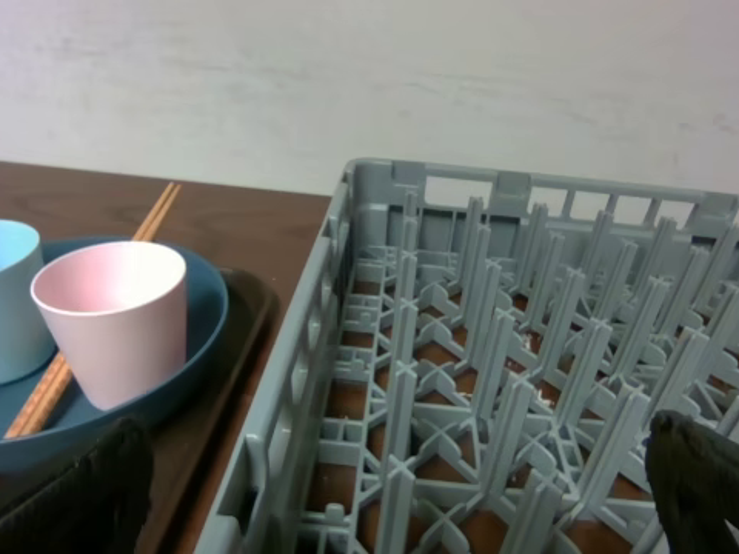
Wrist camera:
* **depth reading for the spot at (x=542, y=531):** 23.1 cm
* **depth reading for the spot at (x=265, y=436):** 18.2 cm
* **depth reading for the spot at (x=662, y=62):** 48.6 cm
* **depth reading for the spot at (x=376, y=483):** 26.1 cm
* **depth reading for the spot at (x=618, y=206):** 47.3 cm
